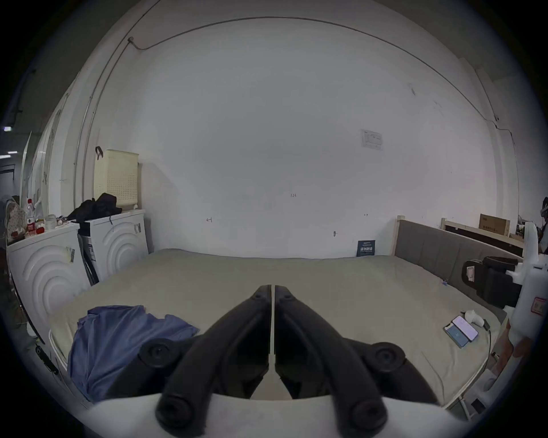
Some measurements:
depth of pixel [325, 174]
Answer:
44.7 inches
How far away does pixel [172, 252] sit from the point where this was shot?
Answer:
43.3 inches
Depth to pixel [272, 207], please.
Answer:
46.0 inches
does pixel [390, 141] sit further than 30 inches away from the lens
Answer yes or no.
Answer:
yes
Camera-to-pixel [316, 162] range?
Answer:
44.2 inches
